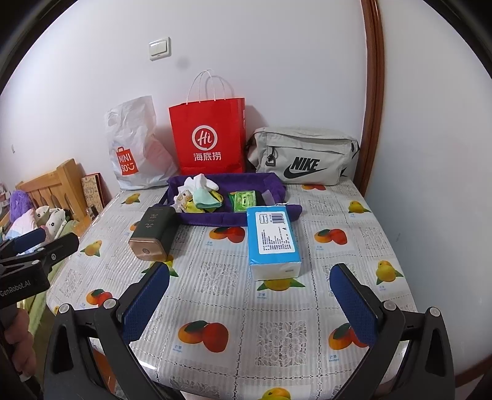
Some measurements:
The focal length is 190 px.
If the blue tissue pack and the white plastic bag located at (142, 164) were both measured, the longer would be the white plastic bag.
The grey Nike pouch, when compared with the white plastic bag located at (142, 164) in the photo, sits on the right.
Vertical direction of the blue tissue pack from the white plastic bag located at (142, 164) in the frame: down
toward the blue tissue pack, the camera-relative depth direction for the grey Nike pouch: closer
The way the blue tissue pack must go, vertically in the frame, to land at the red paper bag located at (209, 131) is up.
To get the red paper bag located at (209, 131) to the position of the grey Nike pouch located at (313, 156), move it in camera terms 330 mm to the right, 75 mm down and 15 mm forward.
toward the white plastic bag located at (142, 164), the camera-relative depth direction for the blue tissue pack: farther
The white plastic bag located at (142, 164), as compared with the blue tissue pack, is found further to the left in the image.
